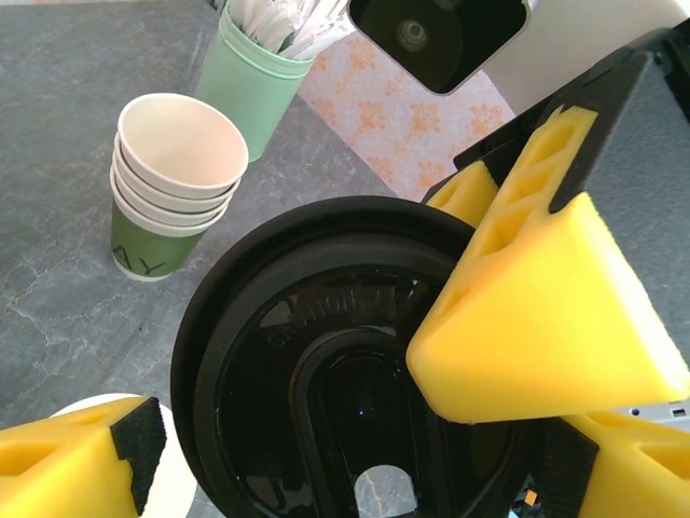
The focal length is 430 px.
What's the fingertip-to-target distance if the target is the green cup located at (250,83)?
422 millimetres
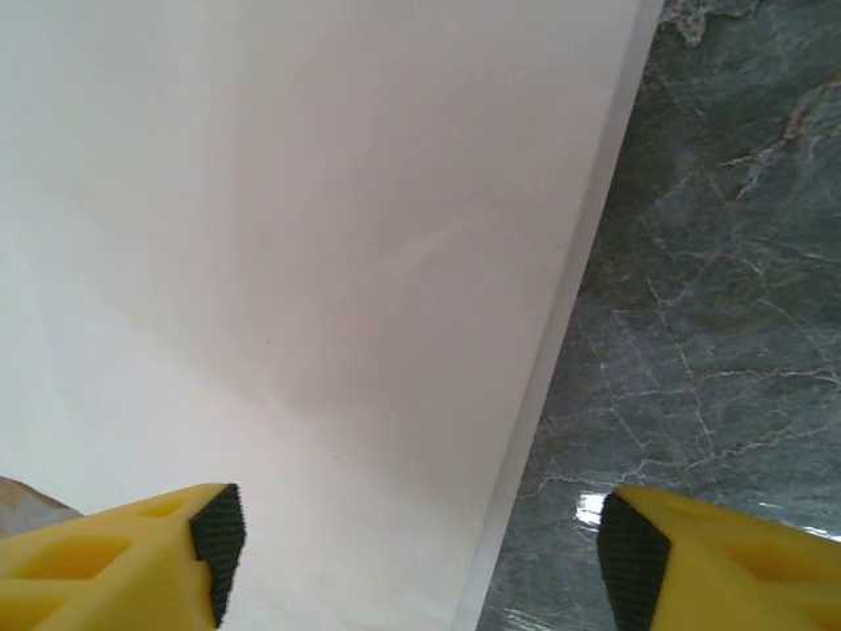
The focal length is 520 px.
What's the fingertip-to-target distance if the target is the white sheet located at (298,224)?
93 millimetres
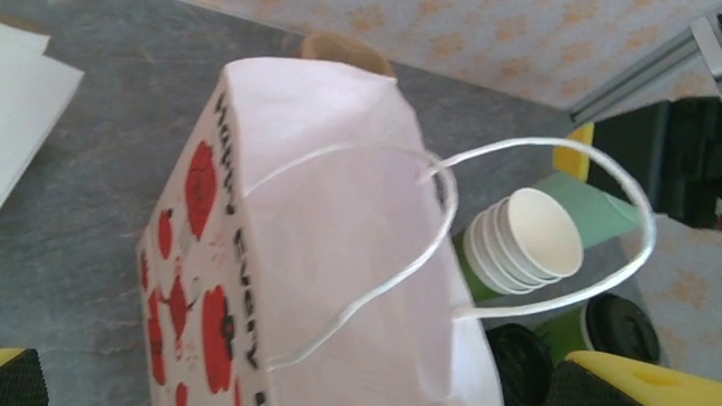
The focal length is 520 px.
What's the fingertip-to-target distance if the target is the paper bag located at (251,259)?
131 millimetres
